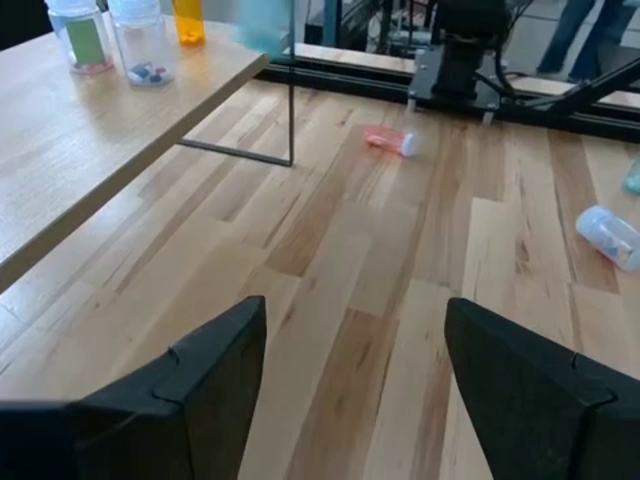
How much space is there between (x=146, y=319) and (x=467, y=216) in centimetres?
31.4

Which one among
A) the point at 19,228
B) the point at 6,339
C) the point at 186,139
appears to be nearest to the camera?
the point at 19,228

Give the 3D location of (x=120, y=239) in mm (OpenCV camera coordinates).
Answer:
(-184, 0, 399)

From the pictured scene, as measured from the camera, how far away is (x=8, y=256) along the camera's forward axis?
17.9 centimetres

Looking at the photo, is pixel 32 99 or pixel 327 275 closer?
pixel 32 99

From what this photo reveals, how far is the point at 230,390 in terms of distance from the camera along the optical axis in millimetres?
75

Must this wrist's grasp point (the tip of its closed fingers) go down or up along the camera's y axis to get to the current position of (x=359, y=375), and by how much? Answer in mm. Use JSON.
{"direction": "down", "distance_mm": 75}

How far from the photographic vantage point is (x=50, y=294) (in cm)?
34.9

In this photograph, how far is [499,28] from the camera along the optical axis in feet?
1.779

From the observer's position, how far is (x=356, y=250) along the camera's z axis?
39.6cm

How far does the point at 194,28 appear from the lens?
0.367m

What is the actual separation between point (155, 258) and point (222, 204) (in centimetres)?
9.1

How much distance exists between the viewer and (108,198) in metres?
0.226

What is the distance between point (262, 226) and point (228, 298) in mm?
92

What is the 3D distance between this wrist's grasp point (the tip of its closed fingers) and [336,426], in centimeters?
19.4

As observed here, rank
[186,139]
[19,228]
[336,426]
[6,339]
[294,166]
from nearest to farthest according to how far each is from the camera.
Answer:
1. [19,228]
2. [336,426]
3. [6,339]
4. [294,166]
5. [186,139]

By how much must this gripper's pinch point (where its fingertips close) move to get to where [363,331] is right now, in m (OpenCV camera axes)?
(0.022, 0.050, 0.221)

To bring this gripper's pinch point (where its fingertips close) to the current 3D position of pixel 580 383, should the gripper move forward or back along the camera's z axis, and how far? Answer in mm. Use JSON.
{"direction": "back", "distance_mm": 45}

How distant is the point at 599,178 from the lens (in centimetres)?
49.6

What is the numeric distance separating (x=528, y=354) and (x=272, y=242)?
339mm

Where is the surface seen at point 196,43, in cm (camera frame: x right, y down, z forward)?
(-10.5, -16.8, 37.1)

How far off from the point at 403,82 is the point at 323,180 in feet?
0.917

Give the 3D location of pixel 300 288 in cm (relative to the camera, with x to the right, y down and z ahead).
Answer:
(-1.6, 4.1, 36.1)

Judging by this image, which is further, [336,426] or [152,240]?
[152,240]

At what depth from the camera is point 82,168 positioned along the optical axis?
0.748ft

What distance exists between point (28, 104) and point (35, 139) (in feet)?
0.165
